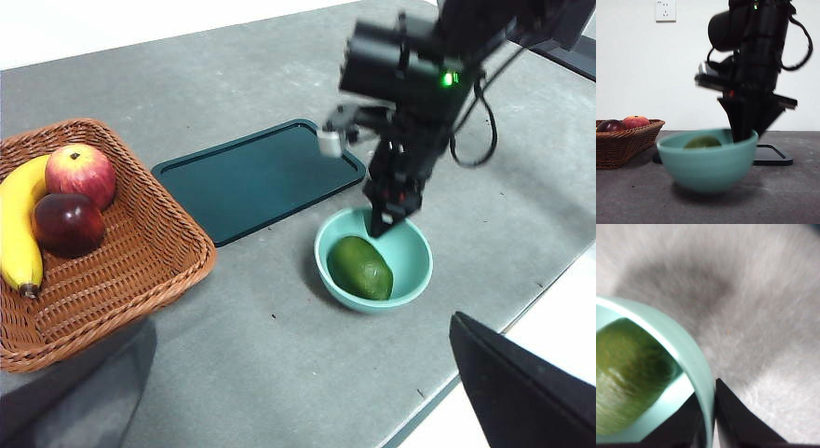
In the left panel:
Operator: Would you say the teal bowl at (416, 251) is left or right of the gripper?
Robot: Right.
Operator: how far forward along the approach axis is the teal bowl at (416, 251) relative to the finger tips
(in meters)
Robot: Approximately 0.314 m.
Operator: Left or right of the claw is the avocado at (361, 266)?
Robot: Right.
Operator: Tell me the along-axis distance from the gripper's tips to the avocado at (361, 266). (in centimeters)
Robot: Approximately 29.1 cm.
